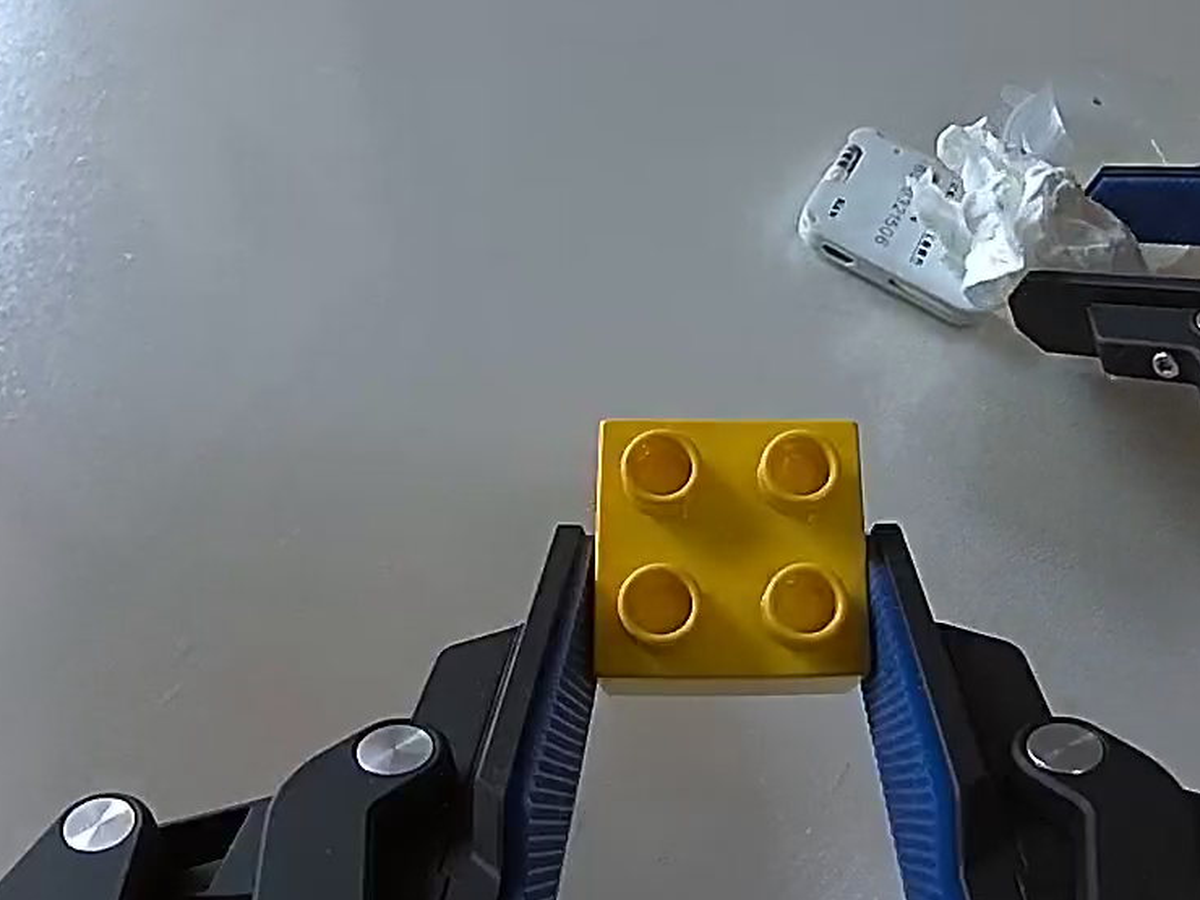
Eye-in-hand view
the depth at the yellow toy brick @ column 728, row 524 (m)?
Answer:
0.112 m
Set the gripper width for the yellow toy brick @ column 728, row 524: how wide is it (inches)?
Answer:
1.2 in
